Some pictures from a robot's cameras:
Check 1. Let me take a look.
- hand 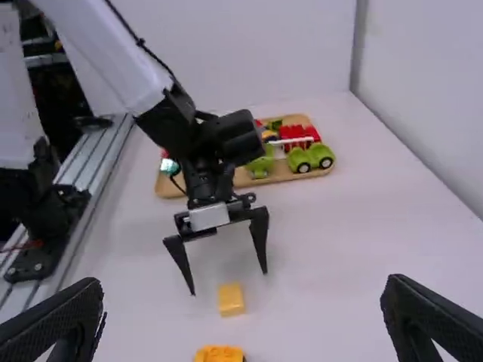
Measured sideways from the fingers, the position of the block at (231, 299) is 17 mm left.
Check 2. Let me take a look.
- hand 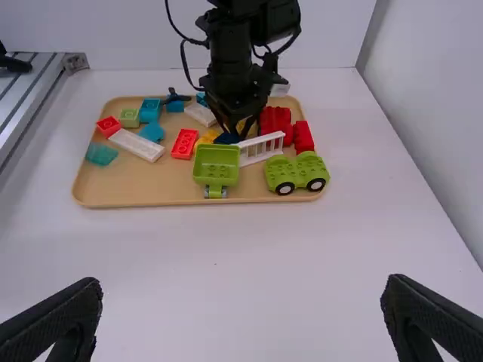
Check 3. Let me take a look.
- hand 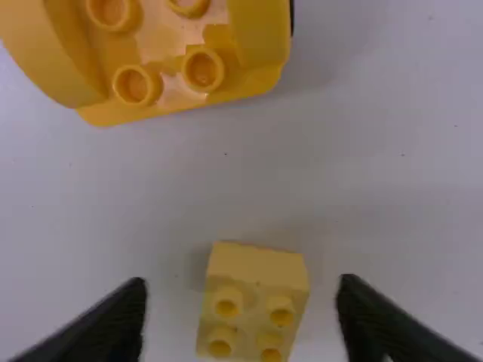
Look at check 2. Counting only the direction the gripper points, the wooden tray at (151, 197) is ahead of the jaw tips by 314 mm.
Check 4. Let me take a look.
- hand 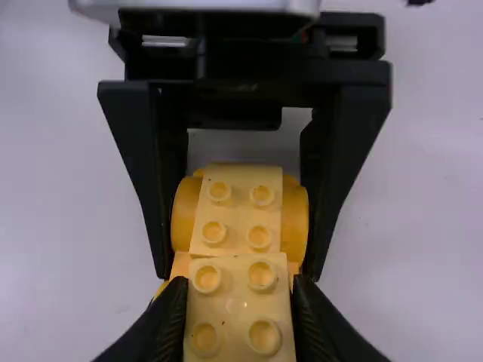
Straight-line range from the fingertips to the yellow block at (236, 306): 8 mm.
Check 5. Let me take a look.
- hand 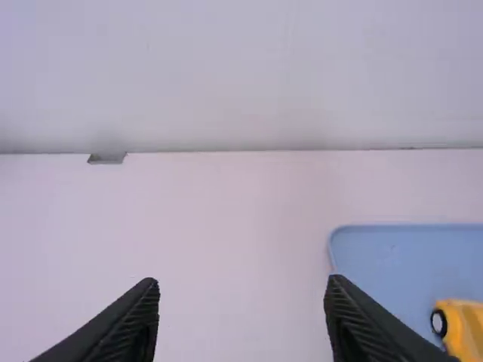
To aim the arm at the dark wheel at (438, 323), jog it 217 mm right and 208 mm down.
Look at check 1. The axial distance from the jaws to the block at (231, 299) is 218 mm.
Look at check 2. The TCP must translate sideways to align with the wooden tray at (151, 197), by 137 mm left.
